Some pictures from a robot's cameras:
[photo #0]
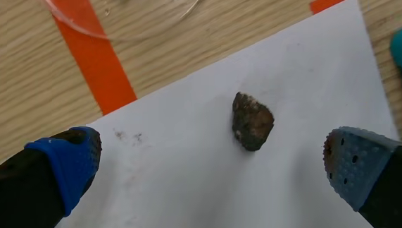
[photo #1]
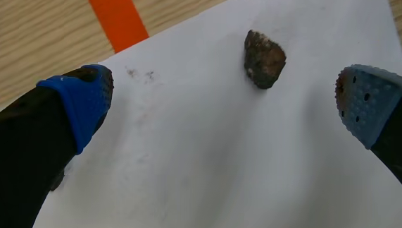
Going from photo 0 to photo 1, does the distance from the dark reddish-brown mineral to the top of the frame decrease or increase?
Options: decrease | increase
decrease

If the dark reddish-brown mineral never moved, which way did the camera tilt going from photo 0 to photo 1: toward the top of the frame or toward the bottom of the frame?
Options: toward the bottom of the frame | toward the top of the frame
toward the bottom of the frame

